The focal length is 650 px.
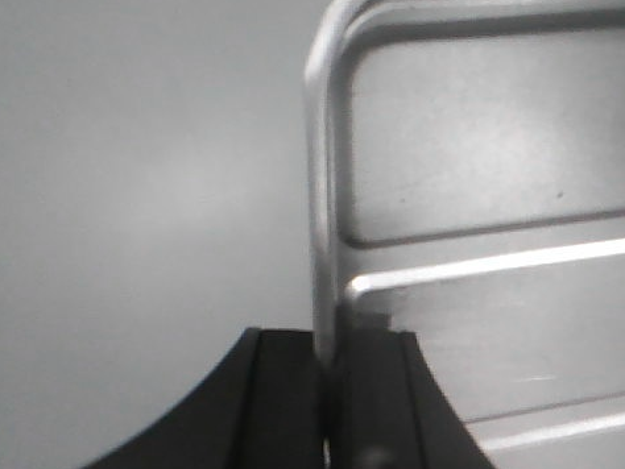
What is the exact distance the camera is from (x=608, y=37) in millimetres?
147

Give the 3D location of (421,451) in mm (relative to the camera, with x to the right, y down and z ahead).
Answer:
(14, 28, 84)

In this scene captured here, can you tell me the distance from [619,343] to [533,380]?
0.079 feet

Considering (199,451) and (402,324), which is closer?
(199,451)

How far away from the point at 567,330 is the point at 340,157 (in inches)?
2.94

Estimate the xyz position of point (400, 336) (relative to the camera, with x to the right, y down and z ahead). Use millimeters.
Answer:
(16, 18, 116)

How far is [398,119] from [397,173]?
1.2 cm

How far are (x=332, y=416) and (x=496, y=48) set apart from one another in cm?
8.8

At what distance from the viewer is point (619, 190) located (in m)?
0.156

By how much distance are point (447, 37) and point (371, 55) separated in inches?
0.66

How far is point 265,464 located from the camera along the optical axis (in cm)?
8.1

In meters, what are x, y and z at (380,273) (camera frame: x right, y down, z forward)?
(0.015, 0.009, 0.147)

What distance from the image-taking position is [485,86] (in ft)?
0.470

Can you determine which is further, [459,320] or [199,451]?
[459,320]

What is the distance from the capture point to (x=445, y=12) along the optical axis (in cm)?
13.1

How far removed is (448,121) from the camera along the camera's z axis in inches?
5.62

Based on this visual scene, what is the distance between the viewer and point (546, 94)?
0.147 metres

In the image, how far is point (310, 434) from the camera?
8.8 centimetres

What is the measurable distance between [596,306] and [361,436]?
4.00 inches

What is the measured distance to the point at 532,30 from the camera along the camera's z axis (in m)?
0.142
